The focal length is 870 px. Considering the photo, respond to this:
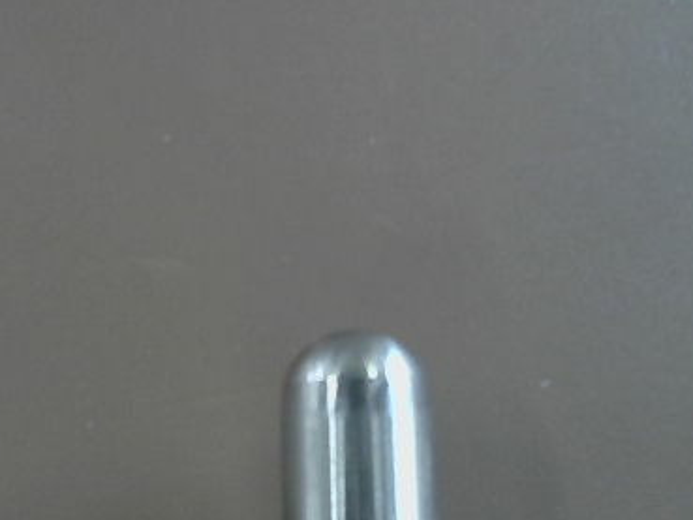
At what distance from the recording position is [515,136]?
0.18m

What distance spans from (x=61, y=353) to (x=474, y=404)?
81 millimetres

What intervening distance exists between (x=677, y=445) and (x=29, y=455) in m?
0.13

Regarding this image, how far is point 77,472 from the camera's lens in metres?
0.16

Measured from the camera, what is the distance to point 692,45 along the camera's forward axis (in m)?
0.19

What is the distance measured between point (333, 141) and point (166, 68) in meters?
0.04

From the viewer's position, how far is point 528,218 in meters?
0.18

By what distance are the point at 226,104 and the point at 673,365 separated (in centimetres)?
10.3

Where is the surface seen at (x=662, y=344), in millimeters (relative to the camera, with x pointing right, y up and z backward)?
(63, -17, -177)

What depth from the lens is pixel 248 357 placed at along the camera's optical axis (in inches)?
6.65

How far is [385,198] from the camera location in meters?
0.18

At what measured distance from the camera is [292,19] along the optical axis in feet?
0.59

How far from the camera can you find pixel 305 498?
162 mm

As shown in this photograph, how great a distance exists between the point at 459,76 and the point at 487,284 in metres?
0.04

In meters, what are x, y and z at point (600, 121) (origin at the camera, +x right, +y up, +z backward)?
(0.052, 0.028, -0.183)

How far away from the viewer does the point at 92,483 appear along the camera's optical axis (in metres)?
0.16

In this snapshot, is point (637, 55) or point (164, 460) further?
point (637, 55)

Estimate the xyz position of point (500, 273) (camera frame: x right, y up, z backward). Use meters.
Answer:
(0.031, -0.003, -0.176)

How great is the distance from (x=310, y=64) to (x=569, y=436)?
90mm
